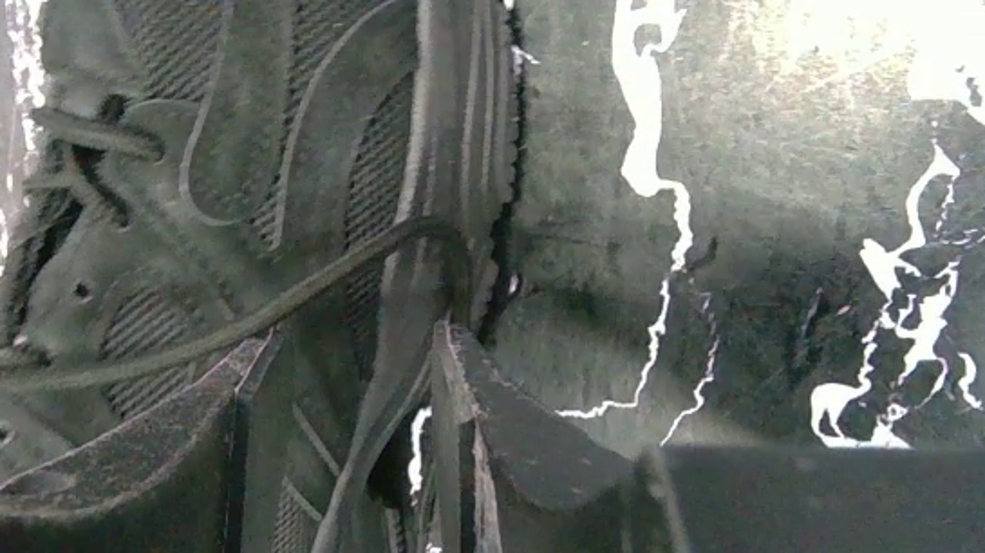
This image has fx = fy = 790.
The camera depth at the shoe at (277, 112) is 14.9 cm.
The side-to-side move that centers the gripper on the thin black shoelace at (17, 382) is 6.4 cm left.
From the lens, the thin black shoelace at (17, 382) is about 14.6 cm away.
In the photo, the shoe at (277, 112) is found to the left of the gripper.
